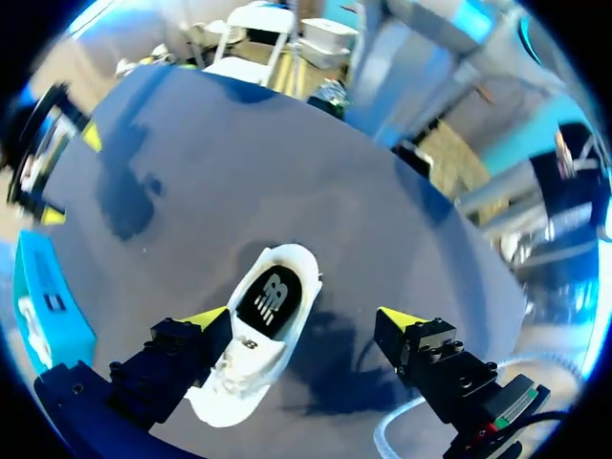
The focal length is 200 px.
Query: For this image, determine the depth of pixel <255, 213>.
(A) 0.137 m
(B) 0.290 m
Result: B
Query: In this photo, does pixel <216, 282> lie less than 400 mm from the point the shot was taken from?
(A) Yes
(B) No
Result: A
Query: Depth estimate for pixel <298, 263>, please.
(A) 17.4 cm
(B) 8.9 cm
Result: A
